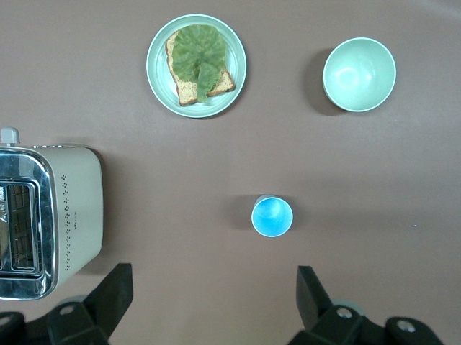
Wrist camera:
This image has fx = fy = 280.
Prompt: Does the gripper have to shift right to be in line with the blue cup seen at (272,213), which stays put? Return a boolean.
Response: True

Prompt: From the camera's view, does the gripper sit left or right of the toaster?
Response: Right

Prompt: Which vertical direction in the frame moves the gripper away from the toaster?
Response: Down

